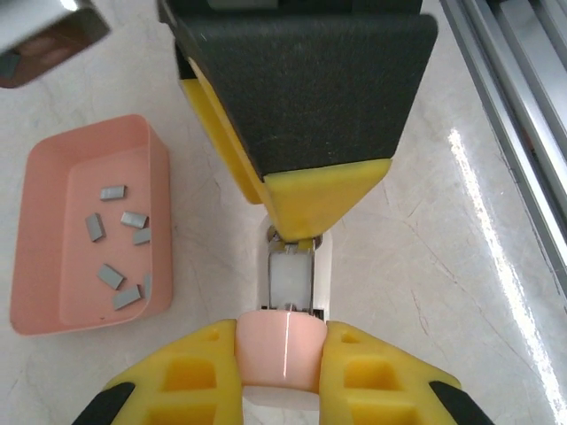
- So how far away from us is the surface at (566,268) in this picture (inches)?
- 9.4 inches
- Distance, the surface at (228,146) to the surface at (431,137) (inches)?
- 8.1 inches
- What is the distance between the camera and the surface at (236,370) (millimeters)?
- 69 millimeters
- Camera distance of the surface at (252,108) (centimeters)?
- 7.2 centimeters
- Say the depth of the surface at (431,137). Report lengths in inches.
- 11.3 inches
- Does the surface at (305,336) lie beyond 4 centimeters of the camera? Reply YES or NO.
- YES
